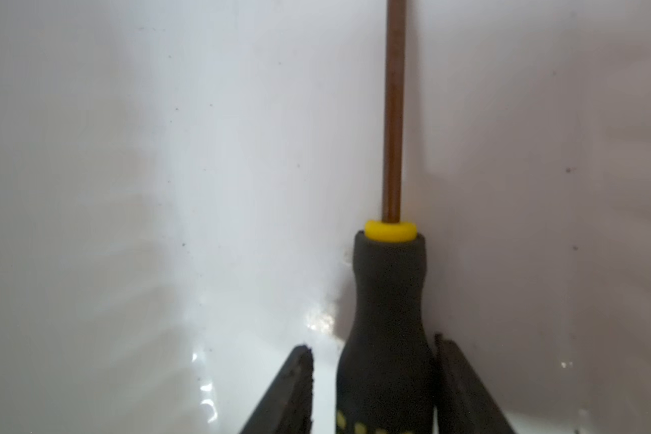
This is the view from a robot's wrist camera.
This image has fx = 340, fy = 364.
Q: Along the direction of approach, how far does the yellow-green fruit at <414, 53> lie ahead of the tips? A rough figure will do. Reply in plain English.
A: I can't spot any yellow-green fruit.
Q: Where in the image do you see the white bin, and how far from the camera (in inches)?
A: <93, 146>, 4 inches
